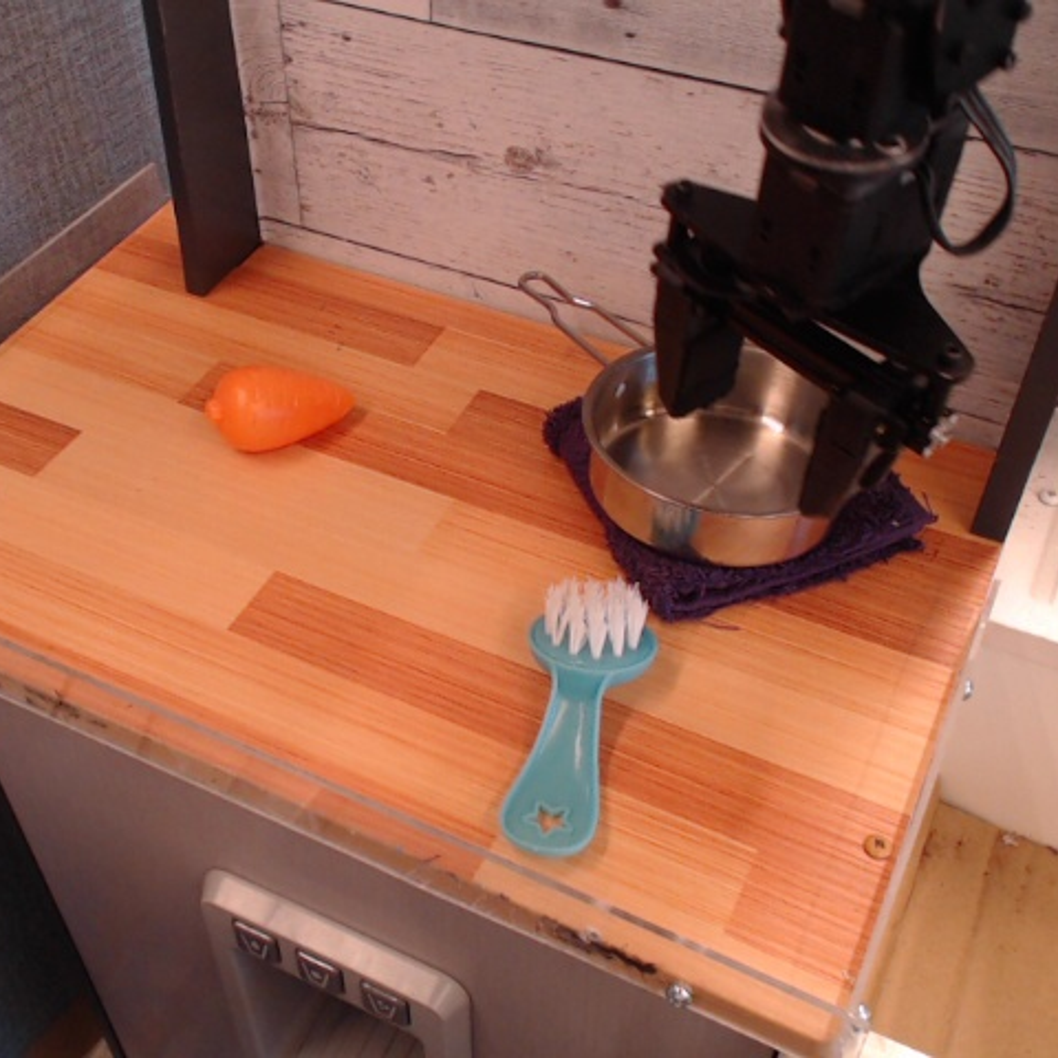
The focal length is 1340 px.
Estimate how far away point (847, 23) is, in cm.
29.8
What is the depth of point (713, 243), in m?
0.369
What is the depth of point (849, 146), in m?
0.315
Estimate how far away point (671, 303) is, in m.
0.387
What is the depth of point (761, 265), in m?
0.355
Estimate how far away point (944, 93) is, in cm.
30.4
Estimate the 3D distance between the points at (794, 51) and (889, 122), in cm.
2.7
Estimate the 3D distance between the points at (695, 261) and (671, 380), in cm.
3.9
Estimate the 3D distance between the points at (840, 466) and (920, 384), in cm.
3.0
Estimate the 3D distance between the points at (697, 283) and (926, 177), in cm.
6.9
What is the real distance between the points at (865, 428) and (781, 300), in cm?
4.0
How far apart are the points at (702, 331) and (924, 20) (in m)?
0.118
